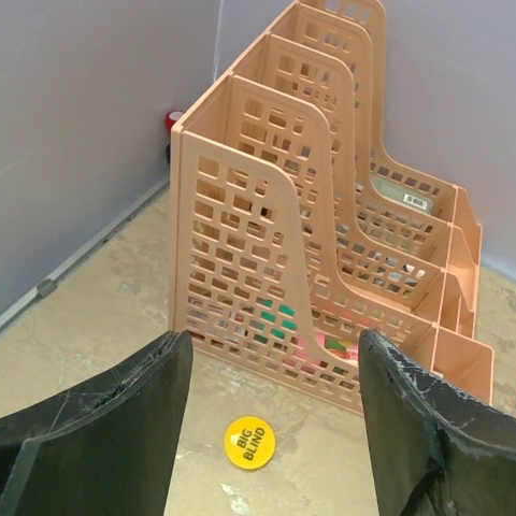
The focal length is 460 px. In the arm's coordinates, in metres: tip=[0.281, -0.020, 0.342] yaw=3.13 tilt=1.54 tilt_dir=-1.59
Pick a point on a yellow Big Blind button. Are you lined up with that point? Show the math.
Yellow Big Blind button: pixel (248, 434)
Spot straight below the gripper: below the image
Gap right in the image ≈ 0.037 m
Gap up in the image ≈ 0.087 m
Image right, in the arm's axes = (cos(yaw), sin(yaw)) = (cos(3.13), sin(3.13)) = (-1.000, 0.012)
Image up, in the arm's axes = (-sin(yaw), cos(yaw)) = (-0.012, -1.000)
Move = gap right · image right + gap up · image up = 0.037 · (-1.000, 0.012) + 0.087 · (-0.012, -1.000) = (-0.038, -0.087) m
Goal = tip + move = (0.281, -0.020) + (-0.038, -0.087) = (0.243, -0.107) m
Length of the move = √((-0.038)² + (-0.087)²) = 0.095 m
Lined up (within 0.02 m)? 0.095 ≥ 0.02, so no
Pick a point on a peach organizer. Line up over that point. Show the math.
Peach organizer: pixel (286, 271)
Spot straight below the gripper: below the image
Gap right in the image ≈ 0.034 m
Gap up in the image ≈ 0.150 m
Image right, in the arm's axes = (cos(yaw), sin(yaw)) = (cos(3.13), sin(3.13)) = (-1.000, 0.012)
Image up, in the arm's axes = (-sin(yaw), cos(yaw)) = (-0.012, -1.000)
Move = gap right · image right + gap up · image up = 0.034 · (-1.000, 0.012) + 0.150 · (-0.012, -1.000) = (-0.036, -0.150) m
Goal = tip + move = (0.281, -0.020) + (-0.036, -0.150) = (0.245, -0.170) m
Length of the move = √((-0.036)² + (-0.150)²) = 0.154 m
Lined up before moving (within 0.02 m)? 0.154 ≥ 0.02, so no
